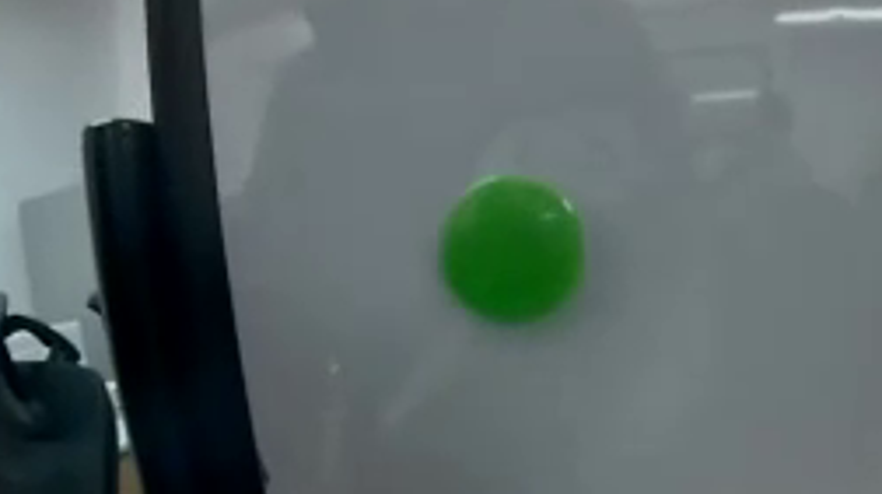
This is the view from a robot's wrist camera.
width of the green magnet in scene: 0.029 meters
